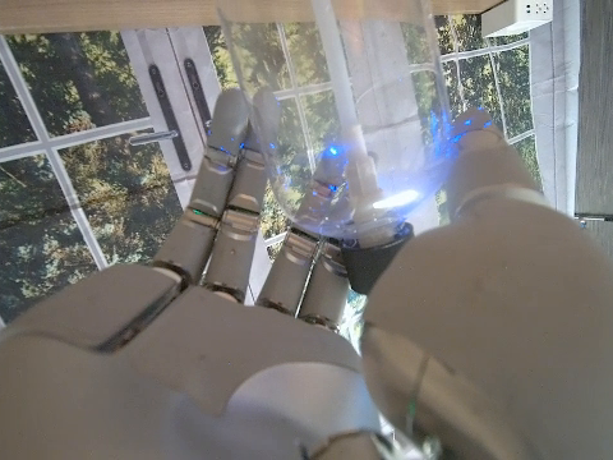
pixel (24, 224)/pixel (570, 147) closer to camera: Pixel (24, 224).
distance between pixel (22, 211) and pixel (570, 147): 109.8 centimetres.
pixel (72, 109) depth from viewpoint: 33.7 centimetres.
